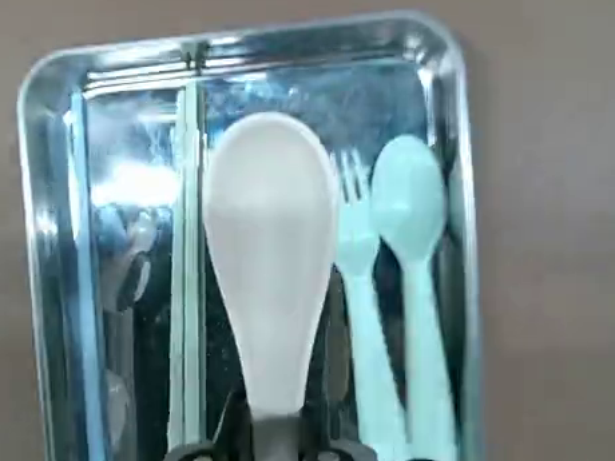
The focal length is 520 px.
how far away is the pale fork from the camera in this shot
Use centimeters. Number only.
24
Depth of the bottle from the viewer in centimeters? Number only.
No bottle in this image
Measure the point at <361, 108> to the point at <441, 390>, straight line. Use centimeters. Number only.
13
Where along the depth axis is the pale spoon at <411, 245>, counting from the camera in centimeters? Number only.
23
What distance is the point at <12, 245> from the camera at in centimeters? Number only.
27
